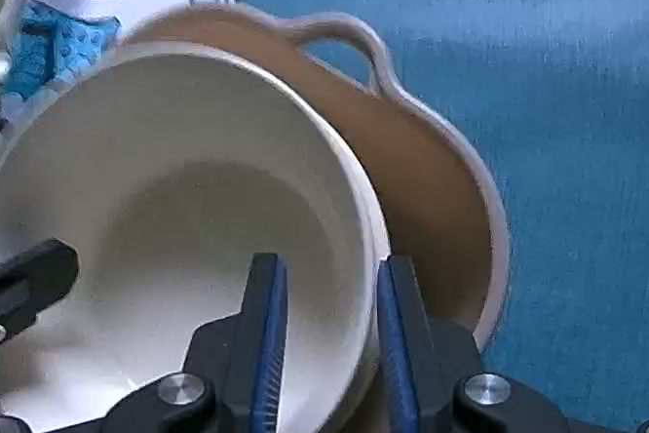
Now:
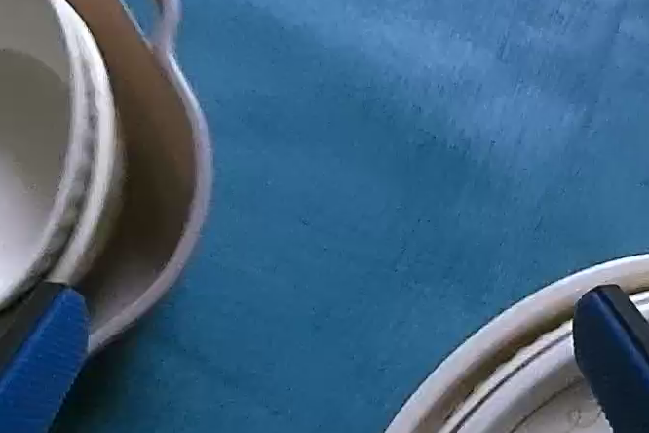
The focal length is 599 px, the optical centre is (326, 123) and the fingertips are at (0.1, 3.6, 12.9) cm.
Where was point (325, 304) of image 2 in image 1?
[621, 293]
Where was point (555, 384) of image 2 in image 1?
out of view
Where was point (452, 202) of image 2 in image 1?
out of view
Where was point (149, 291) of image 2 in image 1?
[472, 330]
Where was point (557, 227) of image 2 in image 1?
out of view
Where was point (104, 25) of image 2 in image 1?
[314, 88]
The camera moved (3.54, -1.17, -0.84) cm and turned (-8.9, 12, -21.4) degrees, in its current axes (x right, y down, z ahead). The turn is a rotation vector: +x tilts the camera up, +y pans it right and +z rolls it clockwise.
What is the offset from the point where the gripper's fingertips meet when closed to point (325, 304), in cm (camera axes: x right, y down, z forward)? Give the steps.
Match in image 1: (621, 293)
Lens distortion: too large to triangulate
Depth by eye: about 19.5 cm
Right of the camera: about 0.0 cm
Down from the camera: about 6.1 cm
Offset = (right, down, depth) - fingertips = (0.0, 6.1, 19.5) - (0.1, 3.6, 12.9) = (-0.1, 2.5, 6.6) cm
Between the fingers? no
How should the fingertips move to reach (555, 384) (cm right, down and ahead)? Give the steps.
Match in image 1: out of view, so can't triangulate
Depth by eye: about 15.0 cm
Right of the camera: about 6.5 cm
Down from the camera: about 7.4 cm
Offset = (right, down, depth) - fingertips = (6.5, 7.4, 15.0) - (0.1, 3.6, 12.9) = (6.4, 3.8, 2.1) cm
Between the fingers? no
